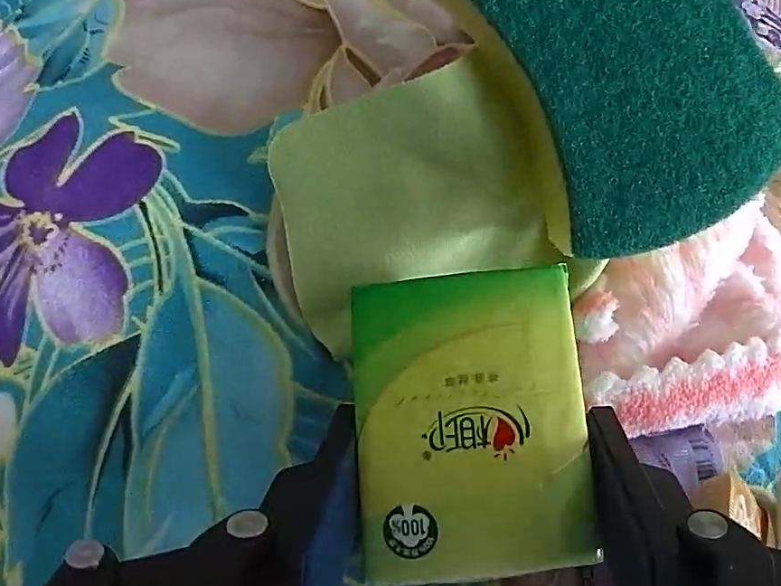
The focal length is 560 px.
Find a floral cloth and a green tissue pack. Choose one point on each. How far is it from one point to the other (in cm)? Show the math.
Floral cloth: at (23, 333), depth: about 10.5 cm
Green tissue pack: at (475, 476), depth: about 10.0 cm
Offset across the image: about 11.5 cm
Depth offset = 10.5 - 10.0 = 0.5 cm
Straight-line distance = sqrt(offset across the image^2 + depth offset^2) = sqrt(11.5^2 + 0.5^2) = 11.5 cm
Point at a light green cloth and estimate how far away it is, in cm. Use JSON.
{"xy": [415, 177], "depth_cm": 13.1}
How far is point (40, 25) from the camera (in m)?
0.139
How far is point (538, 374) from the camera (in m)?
0.105
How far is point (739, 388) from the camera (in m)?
0.138
